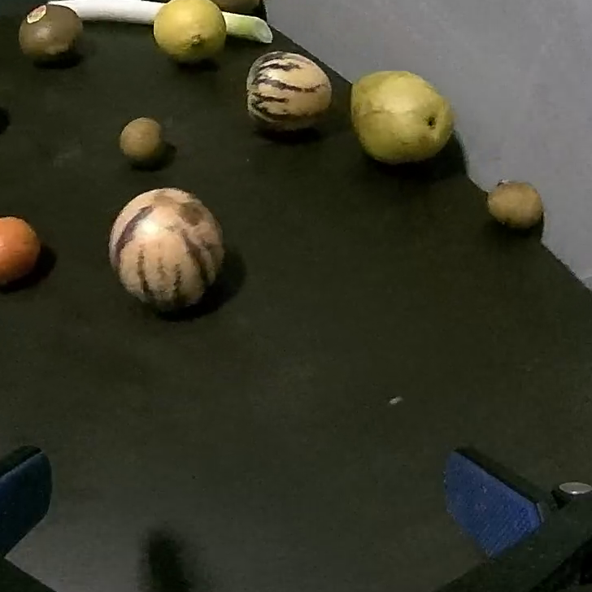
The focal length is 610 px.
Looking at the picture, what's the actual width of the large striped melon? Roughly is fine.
About 5 centimeters

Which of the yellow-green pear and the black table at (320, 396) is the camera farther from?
The yellow-green pear

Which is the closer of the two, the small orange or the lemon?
The small orange

